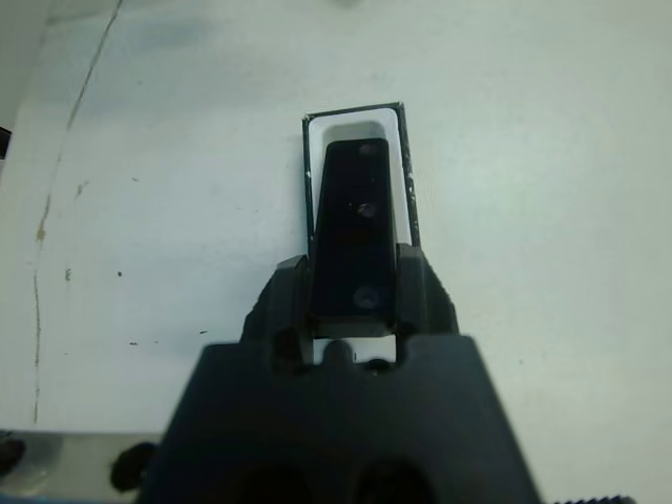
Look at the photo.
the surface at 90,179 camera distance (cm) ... 18.2
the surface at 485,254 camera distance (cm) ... 15.2
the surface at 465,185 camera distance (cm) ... 15.9
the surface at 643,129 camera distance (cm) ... 15.6
